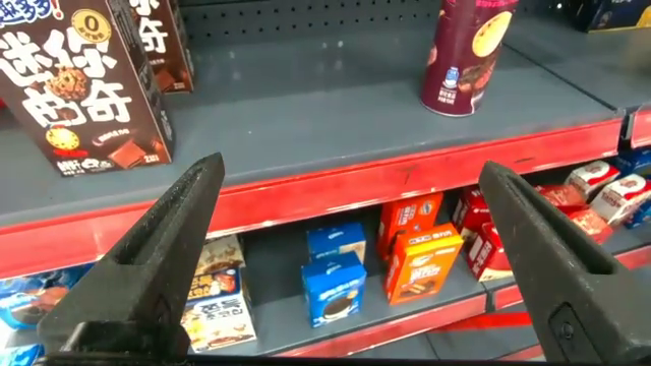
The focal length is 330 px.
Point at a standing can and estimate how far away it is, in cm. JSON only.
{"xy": [463, 61], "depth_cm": 31.7}
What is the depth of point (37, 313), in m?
0.537
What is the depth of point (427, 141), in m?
0.324
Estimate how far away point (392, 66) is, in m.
0.440
